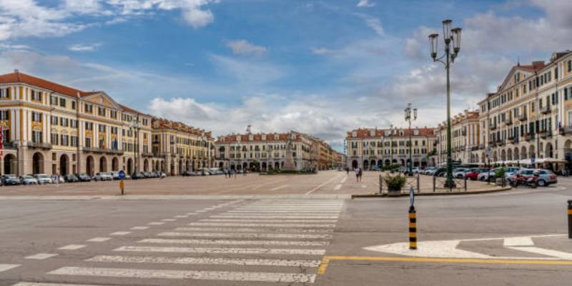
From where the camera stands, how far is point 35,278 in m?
7.18

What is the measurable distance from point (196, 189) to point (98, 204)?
1392cm

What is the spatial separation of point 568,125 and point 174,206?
186ft

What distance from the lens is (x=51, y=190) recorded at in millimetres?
39250

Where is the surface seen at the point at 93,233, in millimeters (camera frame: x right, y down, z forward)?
(-5197, 2439, 12055)

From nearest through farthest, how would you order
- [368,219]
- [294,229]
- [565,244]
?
[565,244] < [294,229] < [368,219]

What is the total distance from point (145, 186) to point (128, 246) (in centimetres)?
3487

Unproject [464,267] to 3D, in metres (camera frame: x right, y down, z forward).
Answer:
(3.02, 2.11, 7.57)

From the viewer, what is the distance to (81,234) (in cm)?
1184

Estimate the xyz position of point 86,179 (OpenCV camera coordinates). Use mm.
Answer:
(-30290, 5473, 67750)

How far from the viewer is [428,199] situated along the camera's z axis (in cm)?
2264

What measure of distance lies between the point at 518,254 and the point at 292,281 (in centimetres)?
475

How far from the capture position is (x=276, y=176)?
260ft

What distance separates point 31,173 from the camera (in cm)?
6594

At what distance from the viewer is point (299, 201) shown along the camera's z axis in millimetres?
22047

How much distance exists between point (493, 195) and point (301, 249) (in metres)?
18.9

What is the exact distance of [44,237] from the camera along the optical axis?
11.5 m

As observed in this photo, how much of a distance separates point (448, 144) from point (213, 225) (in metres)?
19.1

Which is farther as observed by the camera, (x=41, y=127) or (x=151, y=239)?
(x=41, y=127)

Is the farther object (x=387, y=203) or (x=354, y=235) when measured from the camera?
(x=387, y=203)

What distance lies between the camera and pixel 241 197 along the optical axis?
83.2ft

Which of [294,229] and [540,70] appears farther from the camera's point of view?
[540,70]

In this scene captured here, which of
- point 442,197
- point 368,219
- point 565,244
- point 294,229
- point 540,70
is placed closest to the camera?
point 565,244
